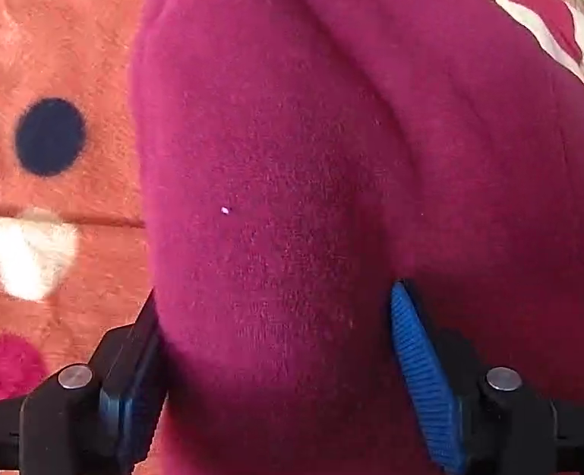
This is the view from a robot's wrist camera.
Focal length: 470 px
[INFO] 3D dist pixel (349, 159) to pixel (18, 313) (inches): 4.6
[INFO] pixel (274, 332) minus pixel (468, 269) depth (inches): -1.3
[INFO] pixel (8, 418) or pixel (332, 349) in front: pixel (8, 418)
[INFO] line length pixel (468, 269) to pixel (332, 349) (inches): 2.2
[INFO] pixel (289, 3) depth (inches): 4.9
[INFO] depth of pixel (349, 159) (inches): 4.8
